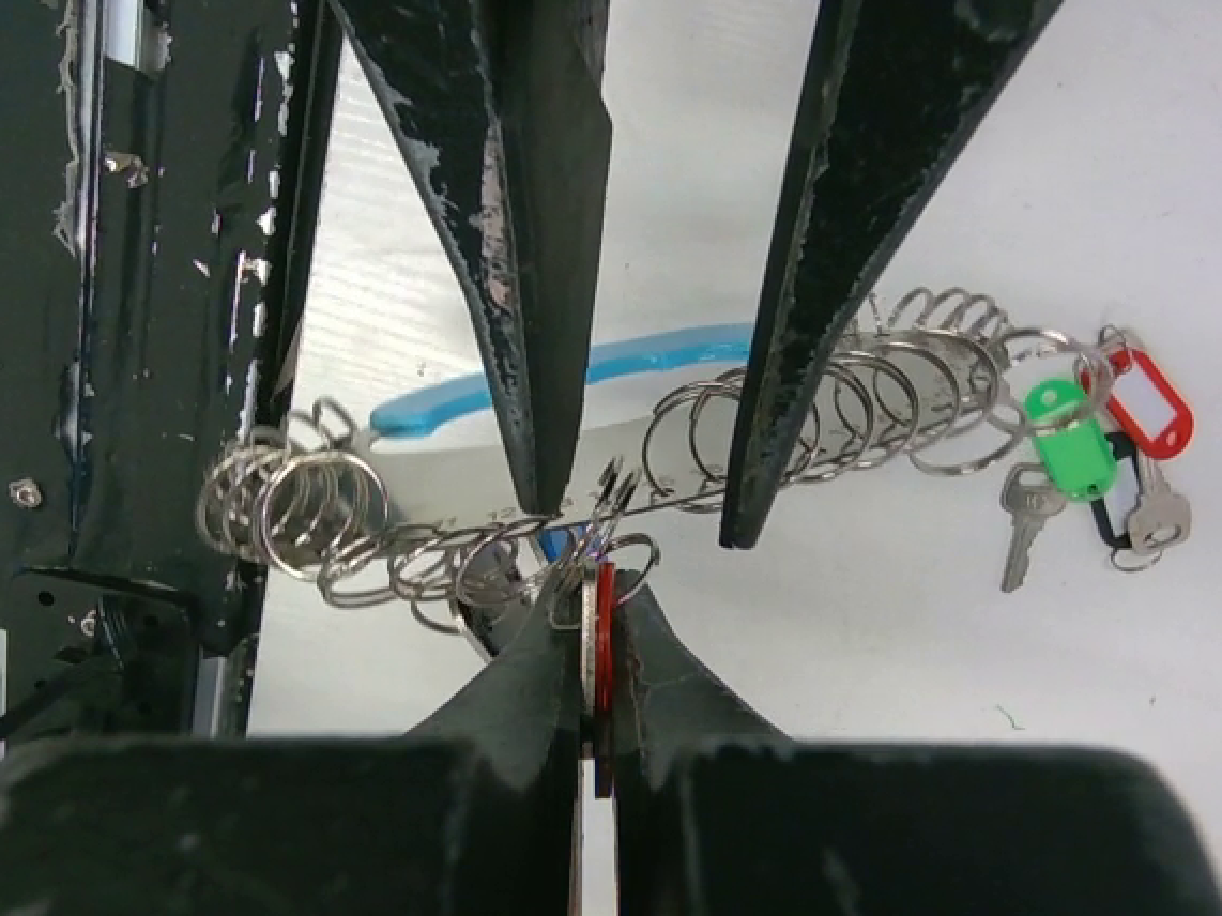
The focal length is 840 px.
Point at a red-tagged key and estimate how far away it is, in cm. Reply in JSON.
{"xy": [1148, 403], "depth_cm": 29.5}
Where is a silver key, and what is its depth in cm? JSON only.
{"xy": [1161, 518], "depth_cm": 31.2}
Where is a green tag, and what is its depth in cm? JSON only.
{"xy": [1079, 465], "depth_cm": 30.2}
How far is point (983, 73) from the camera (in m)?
0.07
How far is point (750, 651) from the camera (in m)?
0.34
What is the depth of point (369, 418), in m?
0.30
